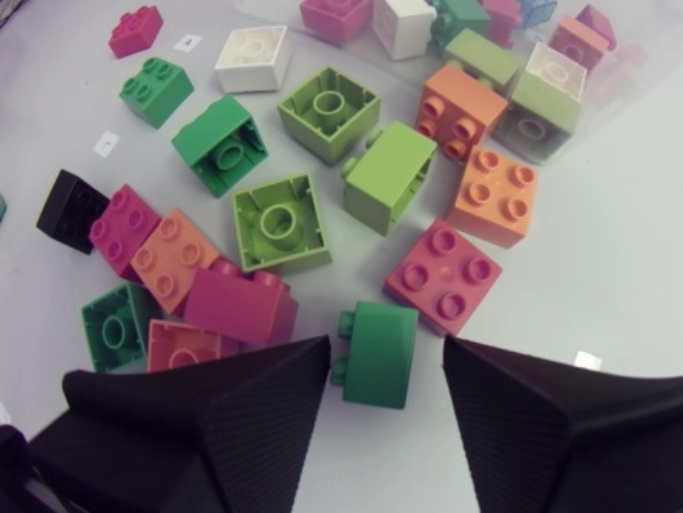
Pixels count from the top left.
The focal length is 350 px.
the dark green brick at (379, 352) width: 0.7 inches
